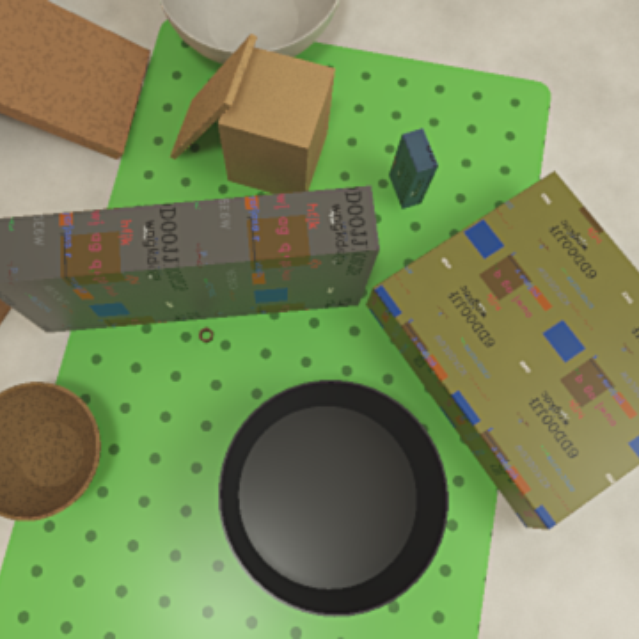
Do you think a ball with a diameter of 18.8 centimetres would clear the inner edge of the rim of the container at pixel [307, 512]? No.
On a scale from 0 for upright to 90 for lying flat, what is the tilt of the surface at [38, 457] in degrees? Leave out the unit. 90
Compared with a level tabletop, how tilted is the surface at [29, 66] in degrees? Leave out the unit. 31
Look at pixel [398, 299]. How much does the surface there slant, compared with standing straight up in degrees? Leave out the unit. 89
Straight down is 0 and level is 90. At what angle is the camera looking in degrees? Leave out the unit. 15
